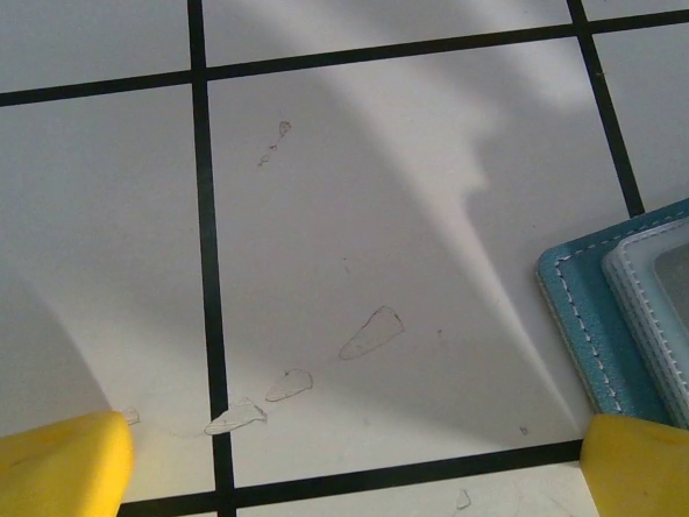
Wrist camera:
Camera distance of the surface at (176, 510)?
It's about 9.3 centimeters away.
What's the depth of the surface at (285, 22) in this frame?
Somewhere near 12.2 centimeters.
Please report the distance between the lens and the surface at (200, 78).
About 11.8 centimeters from the camera.
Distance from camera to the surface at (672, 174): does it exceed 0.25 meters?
no
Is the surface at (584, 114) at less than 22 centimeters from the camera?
yes
